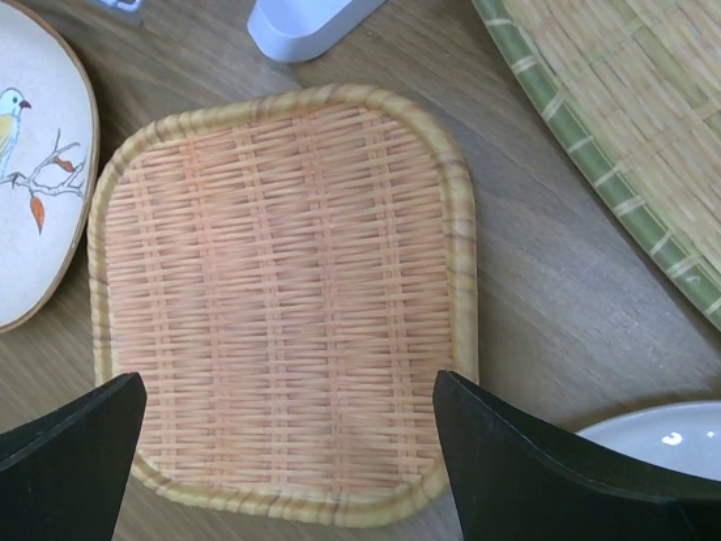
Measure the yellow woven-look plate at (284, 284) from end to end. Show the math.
Real size ≈ 19.4 cm
Endpoints: (278, 97), (289, 518)
Size in pixels = sqrt((289 - 278)^2 + (518 - 97)^2) = 421 px
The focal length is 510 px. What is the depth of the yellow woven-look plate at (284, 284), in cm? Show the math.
Distance from the camera = focal length * real size / size in pixels = 510 * 19.4 / 421 = 23.5 cm
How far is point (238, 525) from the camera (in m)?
0.281
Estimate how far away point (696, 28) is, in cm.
19.1
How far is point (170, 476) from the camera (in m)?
0.269
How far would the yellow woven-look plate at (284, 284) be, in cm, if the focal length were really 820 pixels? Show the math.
Distance from the camera = focal length * real size / size in pixels = 820 * 19.4 / 421 = 37.8 cm
